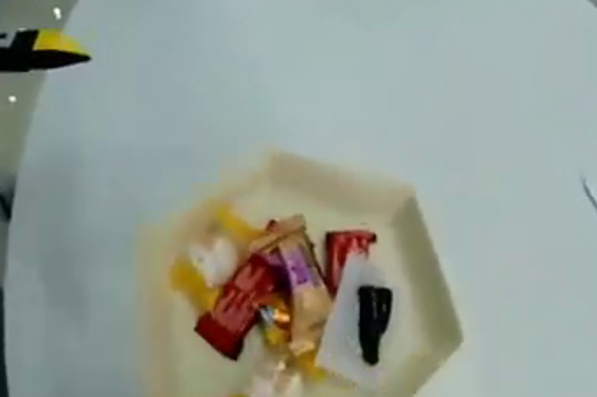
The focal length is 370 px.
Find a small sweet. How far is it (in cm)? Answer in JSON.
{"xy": [223, 327], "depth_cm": 22.8}
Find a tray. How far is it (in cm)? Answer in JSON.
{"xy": [188, 380], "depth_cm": 22.6}
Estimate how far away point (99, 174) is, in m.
0.29
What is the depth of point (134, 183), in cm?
29.2
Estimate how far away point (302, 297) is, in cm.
21.8
